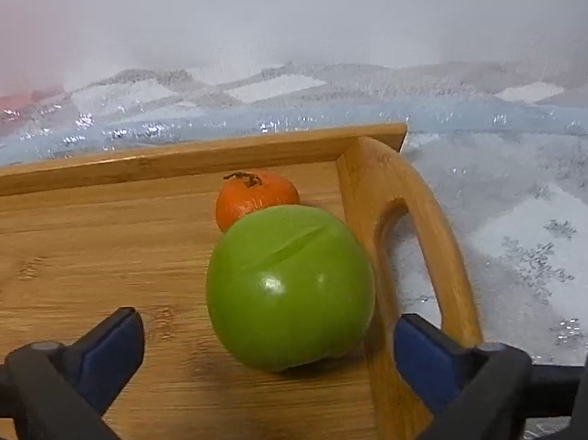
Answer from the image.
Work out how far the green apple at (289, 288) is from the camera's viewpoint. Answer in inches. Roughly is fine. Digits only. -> 6
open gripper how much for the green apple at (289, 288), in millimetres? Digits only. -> 54
